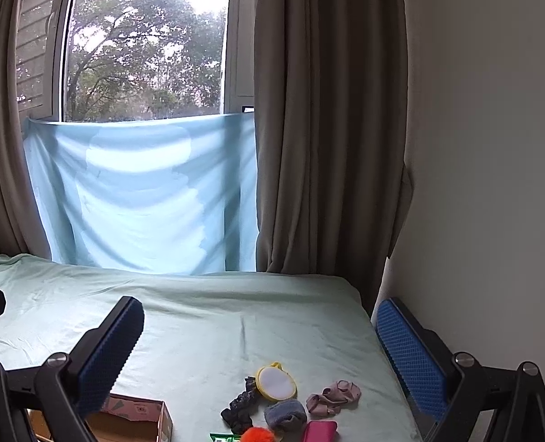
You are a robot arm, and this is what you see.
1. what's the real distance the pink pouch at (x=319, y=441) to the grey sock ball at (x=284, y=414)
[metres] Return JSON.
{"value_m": 0.100}
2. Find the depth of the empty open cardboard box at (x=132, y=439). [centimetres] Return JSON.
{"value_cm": 40.8}
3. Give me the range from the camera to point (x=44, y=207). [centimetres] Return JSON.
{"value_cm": 109.7}
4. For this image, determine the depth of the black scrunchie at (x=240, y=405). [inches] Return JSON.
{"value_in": 20.8}
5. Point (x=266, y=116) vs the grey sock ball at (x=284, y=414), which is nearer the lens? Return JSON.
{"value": "grey sock ball at (x=284, y=414)"}
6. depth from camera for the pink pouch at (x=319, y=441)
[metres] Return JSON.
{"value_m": 0.432}
